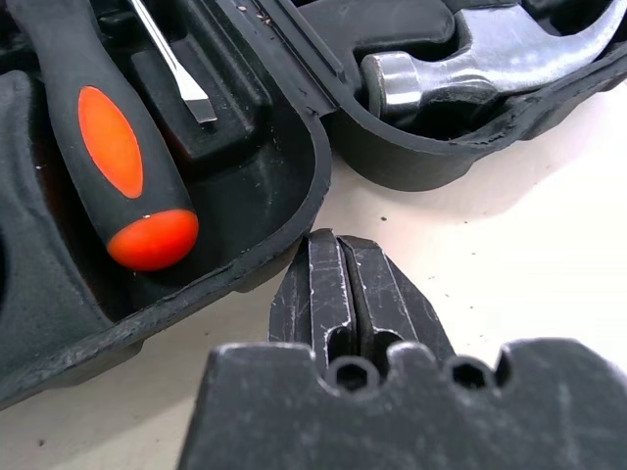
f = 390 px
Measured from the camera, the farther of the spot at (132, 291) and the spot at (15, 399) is the spot at (132, 291).
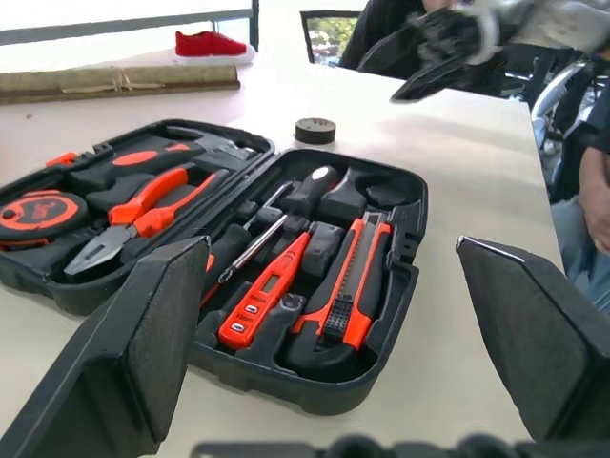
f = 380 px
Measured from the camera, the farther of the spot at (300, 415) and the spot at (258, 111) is the spot at (258, 111).
